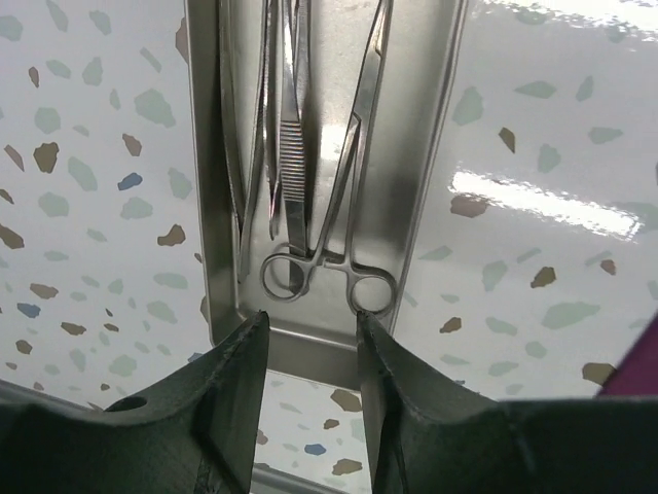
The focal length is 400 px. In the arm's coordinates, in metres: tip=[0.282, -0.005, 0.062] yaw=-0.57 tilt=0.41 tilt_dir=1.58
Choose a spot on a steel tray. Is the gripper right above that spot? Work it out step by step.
Steel tray: pixel (314, 328)
Going straight down, the gripper lands at: (341, 252)
Gap right in the image: about -0.014 m
Gap up in the image: about -0.049 m
Image right, in the arm's axes = (cos(yaw), sin(yaw)) = (cos(-0.57), sin(-0.57)) = (0.842, -0.540)
Image up, in the arm's axes = (-sin(yaw), cos(yaw)) = (0.540, 0.842)
Move = gap right * image right + gap up * image up = -0.014 * (0.842, -0.540) + (-0.049) * (0.540, 0.842) = (-0.038, -0.034) m
Target = tip + move = (0.282, -0.005) + (-0.038, -0.034) = (0.244, -0.039) m
Length of the move = sqrt((-0.038)^2 + (-0.034)^2) = 0.051 m
Lined up (within 0.02 m)? 0.051 >= 0.02, so no
